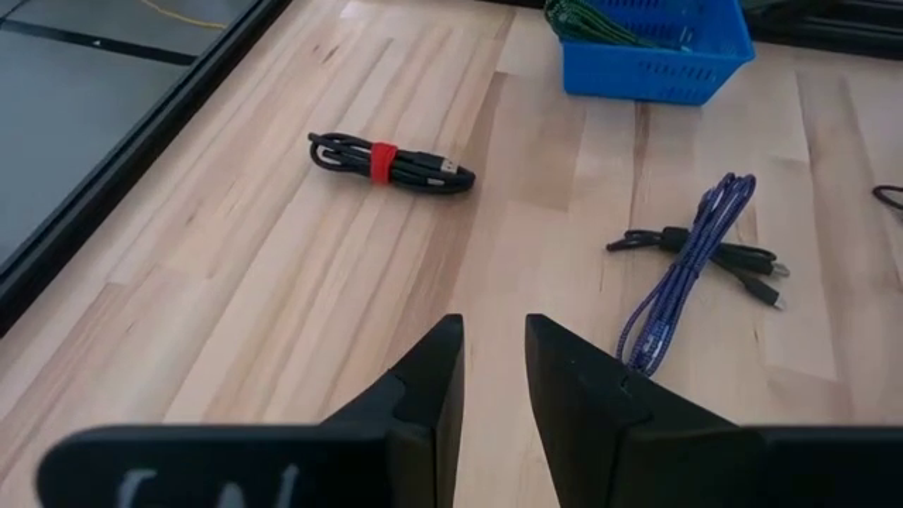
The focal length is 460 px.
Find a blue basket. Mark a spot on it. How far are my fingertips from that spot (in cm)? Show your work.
Where the fingertips would meet: at (497, 338), depth ≈ 11.0 cm
Blue basket: at (610, 71), depth ≈ 38.1 cm
Ahead = object depth - fingertip depth = 38.1 - 11.0 = 27.1 cm
Right of the fingertips ≈ 12.0 cm
Down from the fingertips ≈ -17.6 cm
Total distance = sqrt(ahead^2 + right^2 + down^2) = sqrt(27.1^2 + 12.0^2 + (-17.6)^2) = 34.5 cm
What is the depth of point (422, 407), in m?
0.064
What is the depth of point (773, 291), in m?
0.301
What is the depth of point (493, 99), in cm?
41.2
